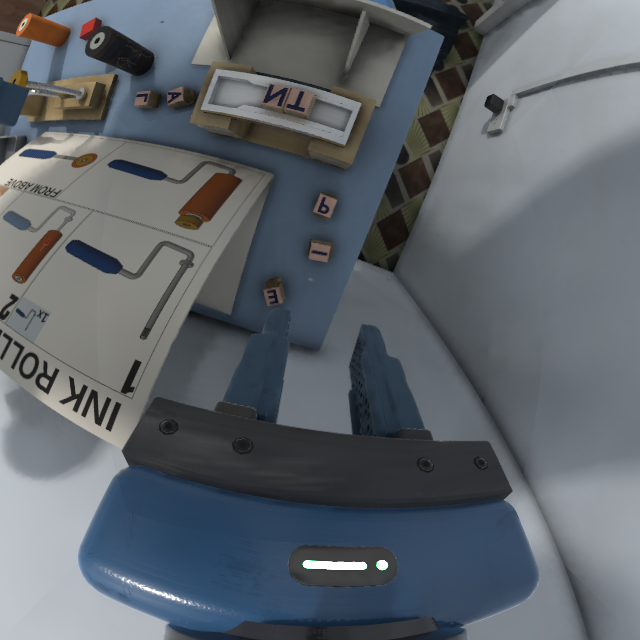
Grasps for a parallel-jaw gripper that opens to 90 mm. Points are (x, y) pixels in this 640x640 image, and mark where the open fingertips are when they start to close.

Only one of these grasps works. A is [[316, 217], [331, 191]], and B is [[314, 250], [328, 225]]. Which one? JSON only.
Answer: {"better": "A", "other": "misses"}

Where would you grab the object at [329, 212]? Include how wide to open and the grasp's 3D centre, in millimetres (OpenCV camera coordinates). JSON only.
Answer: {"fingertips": [[308, 198], [341, 211]], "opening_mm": 41, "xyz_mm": [6, -132, 308]}

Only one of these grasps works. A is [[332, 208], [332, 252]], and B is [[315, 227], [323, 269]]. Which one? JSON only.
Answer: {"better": "B", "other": "finger_hits_object"}

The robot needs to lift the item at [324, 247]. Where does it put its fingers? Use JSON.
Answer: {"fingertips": [[301, 245], [337, 251]]}

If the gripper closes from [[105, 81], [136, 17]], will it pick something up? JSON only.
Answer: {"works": true}

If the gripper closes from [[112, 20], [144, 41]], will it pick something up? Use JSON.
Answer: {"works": false, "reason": "slips"}

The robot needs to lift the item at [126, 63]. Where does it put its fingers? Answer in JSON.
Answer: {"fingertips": [[98, 69], [129, 27]]}

